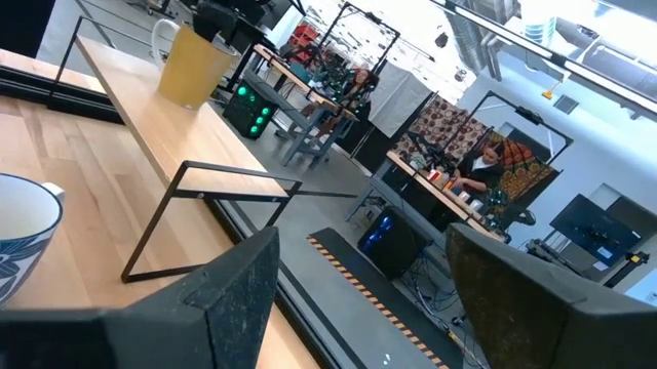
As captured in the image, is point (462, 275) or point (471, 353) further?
point (471, 353)

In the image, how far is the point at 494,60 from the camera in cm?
459.4

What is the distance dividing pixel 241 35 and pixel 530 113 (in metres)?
3.295

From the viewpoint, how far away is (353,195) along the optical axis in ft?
14.045

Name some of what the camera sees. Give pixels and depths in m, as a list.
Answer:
- yellow mug (196, 62): 0.534 m

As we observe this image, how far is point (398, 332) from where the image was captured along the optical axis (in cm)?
228.7

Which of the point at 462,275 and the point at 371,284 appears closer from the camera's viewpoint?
the point at 462,275

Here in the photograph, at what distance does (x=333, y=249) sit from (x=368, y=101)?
2.243 meters

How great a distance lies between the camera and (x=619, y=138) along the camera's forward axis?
154.08 inches

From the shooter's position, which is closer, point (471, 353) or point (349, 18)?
point (471, 353)

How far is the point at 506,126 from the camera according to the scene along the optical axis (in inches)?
167.65

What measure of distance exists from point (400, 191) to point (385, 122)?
8.626 feet

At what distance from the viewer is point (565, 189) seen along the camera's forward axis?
4.108 meters

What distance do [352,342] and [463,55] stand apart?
4.384 meters

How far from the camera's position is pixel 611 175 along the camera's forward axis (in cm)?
392.3

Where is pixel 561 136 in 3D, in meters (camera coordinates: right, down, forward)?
(2.754, -0.538, 3.884)

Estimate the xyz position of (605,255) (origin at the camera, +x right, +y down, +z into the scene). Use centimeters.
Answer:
(210.8, 55.5, 249.8)

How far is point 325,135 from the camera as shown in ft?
15.171
